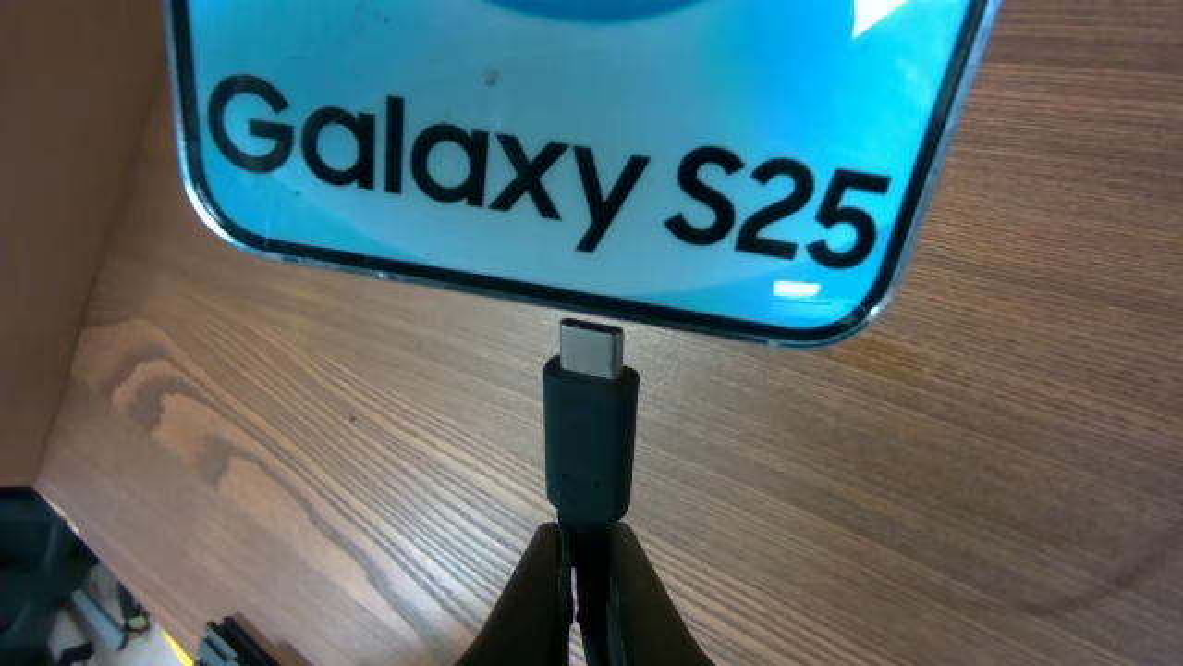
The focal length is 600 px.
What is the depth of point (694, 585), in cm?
31.7
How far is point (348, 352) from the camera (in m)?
0.469
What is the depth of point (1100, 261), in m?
0.254
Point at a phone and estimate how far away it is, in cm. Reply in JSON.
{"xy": [642, 160], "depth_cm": 5.4}
